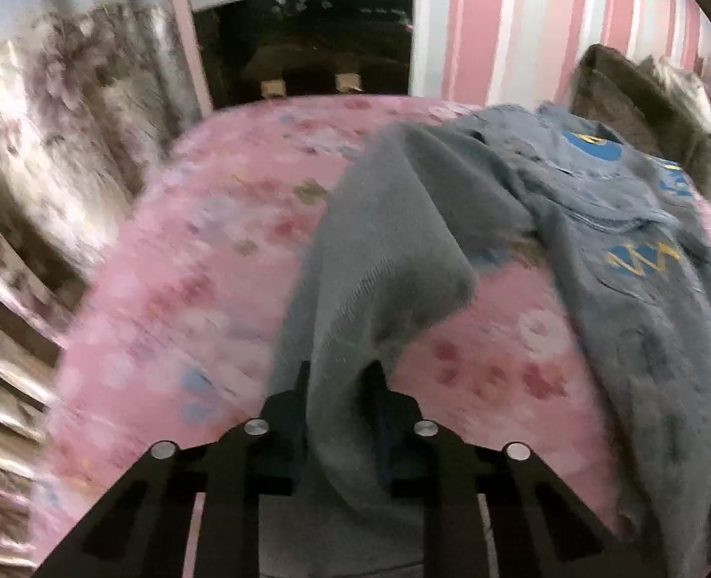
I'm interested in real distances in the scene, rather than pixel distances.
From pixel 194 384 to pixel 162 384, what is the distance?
0.065 feet

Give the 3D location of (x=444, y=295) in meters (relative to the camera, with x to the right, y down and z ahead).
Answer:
(0.037, 0.002, 0.125)

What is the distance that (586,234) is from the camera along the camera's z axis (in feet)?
0.609

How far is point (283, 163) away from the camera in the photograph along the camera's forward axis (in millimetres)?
249

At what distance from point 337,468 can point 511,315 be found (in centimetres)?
12.5

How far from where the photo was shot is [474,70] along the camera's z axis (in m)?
0.652

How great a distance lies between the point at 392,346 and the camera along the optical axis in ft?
0.445

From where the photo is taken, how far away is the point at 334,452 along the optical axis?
0.094 m

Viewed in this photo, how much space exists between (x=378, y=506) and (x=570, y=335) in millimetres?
143

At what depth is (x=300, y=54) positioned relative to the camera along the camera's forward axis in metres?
0.396

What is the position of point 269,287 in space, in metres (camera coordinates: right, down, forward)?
(-0.048, -0.001, 0.170)

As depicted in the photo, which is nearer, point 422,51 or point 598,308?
point 598,308

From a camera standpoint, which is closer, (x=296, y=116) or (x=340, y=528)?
(x=340, y=528)

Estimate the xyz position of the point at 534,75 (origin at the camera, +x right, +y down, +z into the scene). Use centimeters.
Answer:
(54.2, -63.4, 63.1)

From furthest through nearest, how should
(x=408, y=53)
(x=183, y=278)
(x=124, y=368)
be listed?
(x=408, y=53) > (x=183, y=278) > (x=124, y=368)

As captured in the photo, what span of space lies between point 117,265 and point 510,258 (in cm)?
28.6

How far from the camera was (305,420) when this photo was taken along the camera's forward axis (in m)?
0.085

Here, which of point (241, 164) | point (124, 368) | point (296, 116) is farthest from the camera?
point (296, 116)

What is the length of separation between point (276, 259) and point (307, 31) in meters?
0.421

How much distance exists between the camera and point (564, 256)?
0.552 ft

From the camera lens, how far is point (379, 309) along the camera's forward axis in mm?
110

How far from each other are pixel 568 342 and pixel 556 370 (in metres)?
0.022
